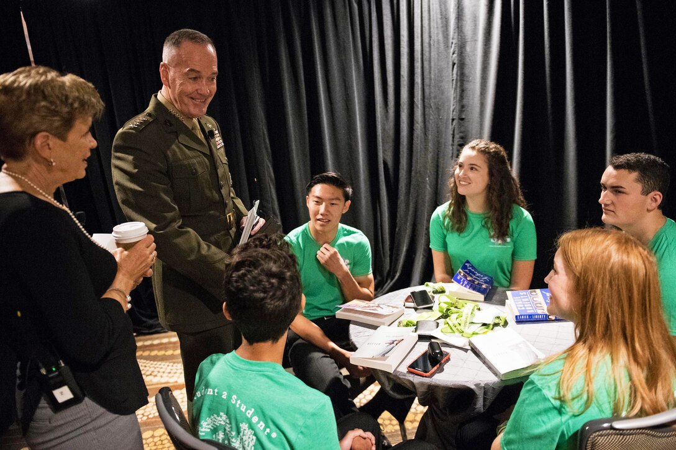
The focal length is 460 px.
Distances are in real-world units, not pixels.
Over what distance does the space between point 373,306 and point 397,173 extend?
7.88 ft

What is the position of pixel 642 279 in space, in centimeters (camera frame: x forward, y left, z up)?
(114, -75, -13)

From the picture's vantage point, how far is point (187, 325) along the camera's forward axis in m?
2.01

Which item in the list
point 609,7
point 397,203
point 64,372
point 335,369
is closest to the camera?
point 64,372

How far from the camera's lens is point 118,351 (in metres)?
1.16

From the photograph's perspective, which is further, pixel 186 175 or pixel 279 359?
pixel 186 175

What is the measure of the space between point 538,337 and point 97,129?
361 centimetres

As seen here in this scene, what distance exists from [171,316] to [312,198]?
92 centimetres

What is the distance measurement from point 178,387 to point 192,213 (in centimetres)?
157

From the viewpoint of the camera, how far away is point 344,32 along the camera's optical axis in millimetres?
3979

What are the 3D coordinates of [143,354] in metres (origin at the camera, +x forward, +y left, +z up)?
(3.56, 1.50, -1.00)

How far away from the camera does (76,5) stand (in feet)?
11.8

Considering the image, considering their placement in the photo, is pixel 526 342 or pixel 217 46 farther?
pixel 217 46

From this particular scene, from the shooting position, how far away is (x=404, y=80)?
398 cm

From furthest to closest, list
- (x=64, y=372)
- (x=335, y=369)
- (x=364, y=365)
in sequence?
(x=335, y=369)
(x=364, y=365)
(x=64, y=372)

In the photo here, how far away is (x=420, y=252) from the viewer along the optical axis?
13.8 ft

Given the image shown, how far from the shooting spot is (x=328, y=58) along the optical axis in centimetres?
402

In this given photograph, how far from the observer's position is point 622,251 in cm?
115

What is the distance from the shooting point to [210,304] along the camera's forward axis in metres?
2.02

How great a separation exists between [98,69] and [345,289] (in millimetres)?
2911

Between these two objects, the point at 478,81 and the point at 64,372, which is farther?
the point at 478,81

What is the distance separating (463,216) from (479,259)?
0.25m

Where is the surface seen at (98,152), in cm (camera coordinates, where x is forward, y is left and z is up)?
(389, 202, 61)
